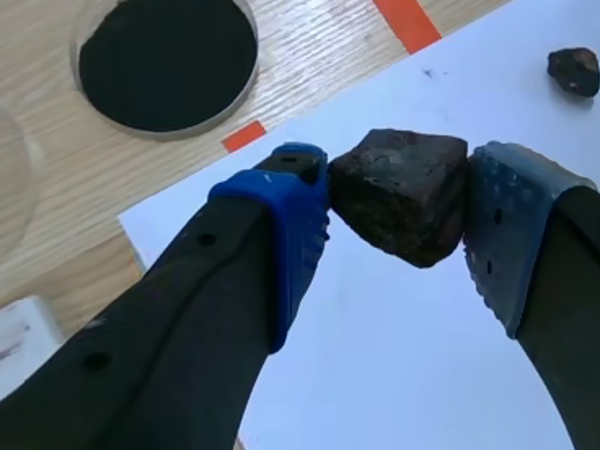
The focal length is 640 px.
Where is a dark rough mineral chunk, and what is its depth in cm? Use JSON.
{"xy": [400, 185], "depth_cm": 13.5}
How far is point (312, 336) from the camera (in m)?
0.281
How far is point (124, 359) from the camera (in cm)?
7.8
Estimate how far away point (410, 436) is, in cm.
27.3
